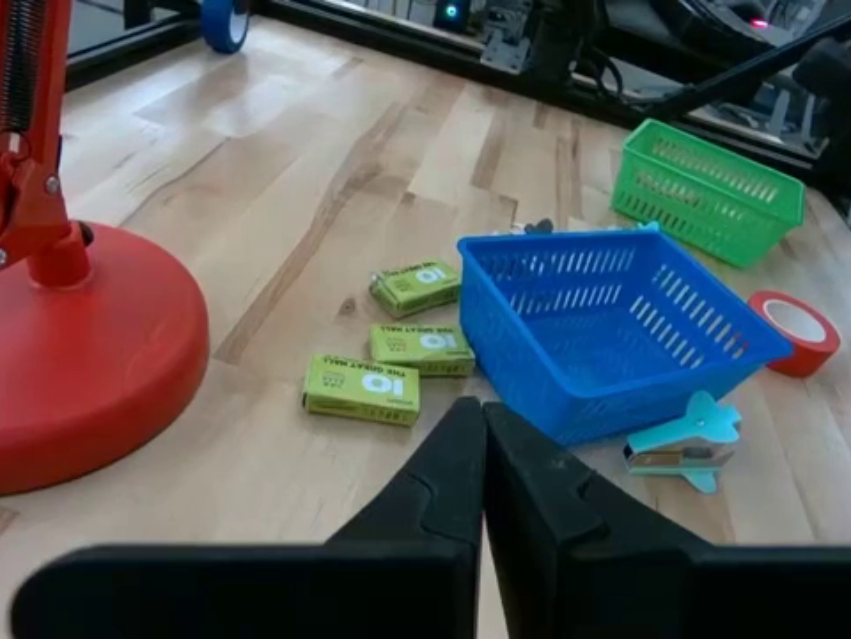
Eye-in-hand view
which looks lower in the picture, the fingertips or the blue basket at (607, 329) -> The fingertips.
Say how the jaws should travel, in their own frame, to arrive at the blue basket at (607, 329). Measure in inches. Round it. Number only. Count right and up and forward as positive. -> (+4, -3, +11)
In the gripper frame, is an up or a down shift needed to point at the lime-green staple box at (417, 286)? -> down
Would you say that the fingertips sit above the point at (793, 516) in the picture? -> Yep.
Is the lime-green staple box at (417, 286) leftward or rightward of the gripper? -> left
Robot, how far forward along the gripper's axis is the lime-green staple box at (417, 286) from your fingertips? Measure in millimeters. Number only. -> 258
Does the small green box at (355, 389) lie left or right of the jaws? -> left
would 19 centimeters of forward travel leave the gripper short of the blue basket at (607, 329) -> Yep.
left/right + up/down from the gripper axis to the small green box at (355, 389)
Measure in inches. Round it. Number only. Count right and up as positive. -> (-2, -3)
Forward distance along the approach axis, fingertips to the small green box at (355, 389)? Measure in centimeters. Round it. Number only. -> 17
